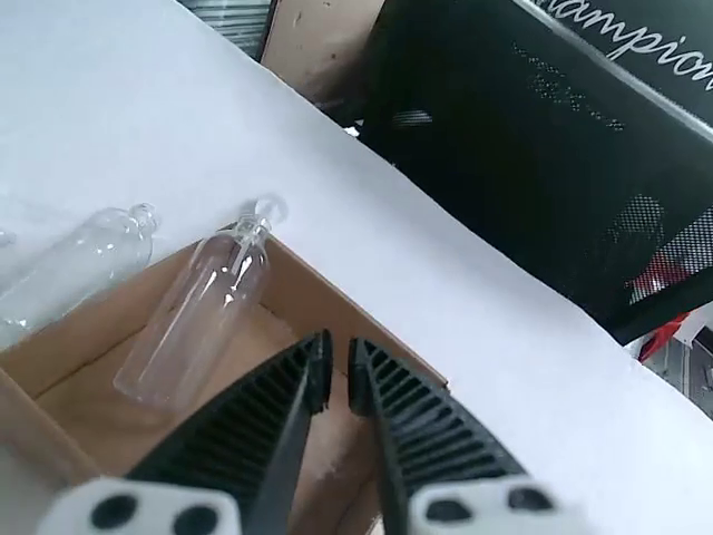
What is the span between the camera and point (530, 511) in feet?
0.24

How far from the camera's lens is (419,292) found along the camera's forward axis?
1.350 feet

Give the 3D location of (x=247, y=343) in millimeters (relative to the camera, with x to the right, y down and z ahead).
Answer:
(-73, 47, 311)

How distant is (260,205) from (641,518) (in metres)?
0.36

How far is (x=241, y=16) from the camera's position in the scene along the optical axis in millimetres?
1176

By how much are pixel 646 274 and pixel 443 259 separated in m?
0.27

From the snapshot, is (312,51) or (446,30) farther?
(312,51)

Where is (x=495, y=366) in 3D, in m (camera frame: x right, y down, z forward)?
(0.102, 0.077, 0.394)

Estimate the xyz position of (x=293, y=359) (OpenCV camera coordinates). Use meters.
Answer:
(-0.017, 0.022, 0.121)

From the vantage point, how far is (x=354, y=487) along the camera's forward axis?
279mm

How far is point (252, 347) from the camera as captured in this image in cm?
31.0

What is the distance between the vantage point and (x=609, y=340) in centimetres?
48.5

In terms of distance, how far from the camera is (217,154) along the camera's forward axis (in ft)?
1.34

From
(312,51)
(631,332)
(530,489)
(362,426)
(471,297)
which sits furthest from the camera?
(312,51)

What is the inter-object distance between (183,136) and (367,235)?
16.9 centimetres

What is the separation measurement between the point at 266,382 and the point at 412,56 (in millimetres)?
583

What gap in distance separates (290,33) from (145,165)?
1.08 meters

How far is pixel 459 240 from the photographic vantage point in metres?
0.49

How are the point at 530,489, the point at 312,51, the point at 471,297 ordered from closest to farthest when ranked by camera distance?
1. the point at 530,489
2. the point at 471,297
3. the point at 312,51

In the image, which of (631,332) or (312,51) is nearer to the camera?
(631,332)

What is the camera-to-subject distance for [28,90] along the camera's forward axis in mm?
362

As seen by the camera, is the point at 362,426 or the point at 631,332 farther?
the point at 631,332

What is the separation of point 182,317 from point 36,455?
104mm
